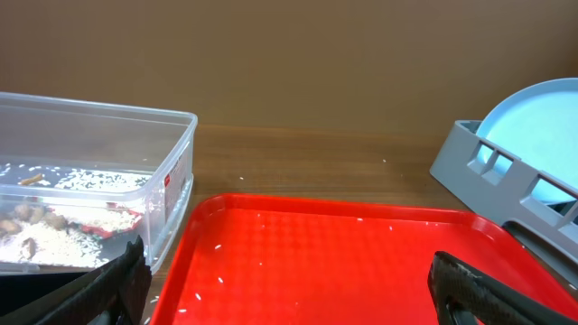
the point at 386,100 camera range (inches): 25.5
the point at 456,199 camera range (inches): 18.5
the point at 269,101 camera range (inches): 23.9
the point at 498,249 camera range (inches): 14.7
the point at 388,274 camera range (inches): 12.4
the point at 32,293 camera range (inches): 8.9
